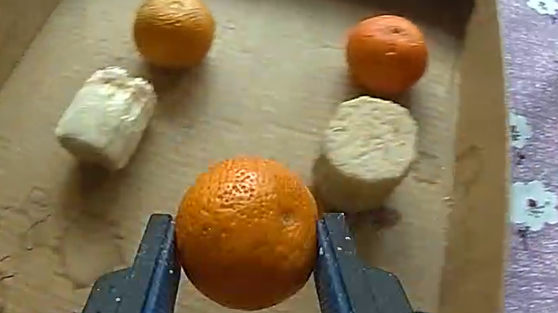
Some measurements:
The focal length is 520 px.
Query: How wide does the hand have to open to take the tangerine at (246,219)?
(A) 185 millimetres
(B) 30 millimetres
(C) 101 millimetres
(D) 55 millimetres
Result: B
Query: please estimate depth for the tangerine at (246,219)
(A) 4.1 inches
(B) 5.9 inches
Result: A
